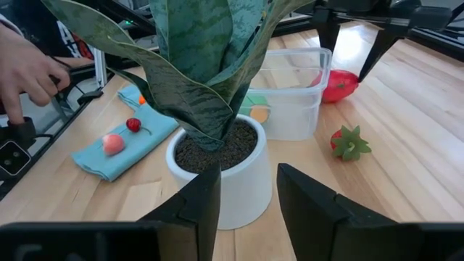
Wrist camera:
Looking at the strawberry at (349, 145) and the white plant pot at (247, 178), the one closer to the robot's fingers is the white plant pot.
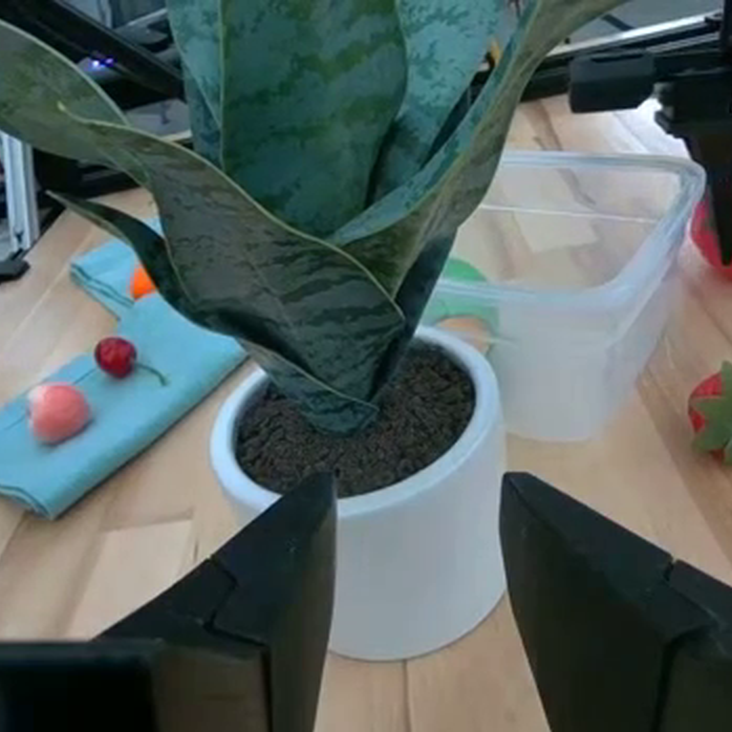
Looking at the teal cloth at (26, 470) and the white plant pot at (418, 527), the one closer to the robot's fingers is the white plant pot.
